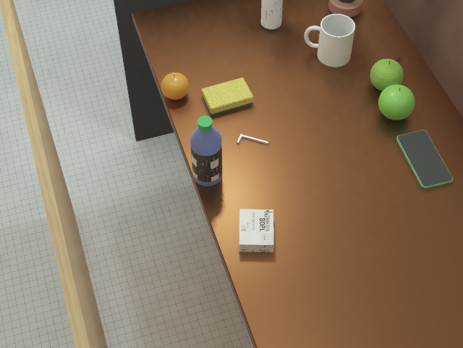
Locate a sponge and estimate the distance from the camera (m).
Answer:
(227, 96), 1.815 m

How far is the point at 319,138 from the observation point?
1.771 metres

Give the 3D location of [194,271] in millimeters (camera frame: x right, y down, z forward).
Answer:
(-116, 310, 2481)

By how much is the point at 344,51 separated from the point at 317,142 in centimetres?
26.1

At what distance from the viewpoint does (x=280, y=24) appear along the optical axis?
1.990 metres

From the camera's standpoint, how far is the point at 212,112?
180.5 cm

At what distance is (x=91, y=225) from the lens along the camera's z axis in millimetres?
2591

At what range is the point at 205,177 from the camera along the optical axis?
1668mm

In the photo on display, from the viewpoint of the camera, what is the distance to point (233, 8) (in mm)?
2044

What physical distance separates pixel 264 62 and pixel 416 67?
372 mm

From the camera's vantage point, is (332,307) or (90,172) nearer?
(332,307)

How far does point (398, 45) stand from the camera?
1956 millimetres

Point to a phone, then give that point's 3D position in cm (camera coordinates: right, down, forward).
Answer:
[424,159], at (42.6, -3.1, 172.3)

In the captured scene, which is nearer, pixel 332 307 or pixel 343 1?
pixel 332 307

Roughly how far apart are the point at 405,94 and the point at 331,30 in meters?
0.282

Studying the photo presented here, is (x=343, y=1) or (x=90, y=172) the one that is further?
(x=90, y=172)

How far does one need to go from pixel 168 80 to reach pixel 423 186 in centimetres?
62.3

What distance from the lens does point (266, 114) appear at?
5.964 feet

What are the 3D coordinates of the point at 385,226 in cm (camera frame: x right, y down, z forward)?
(32.2, 10.9, 162.6)
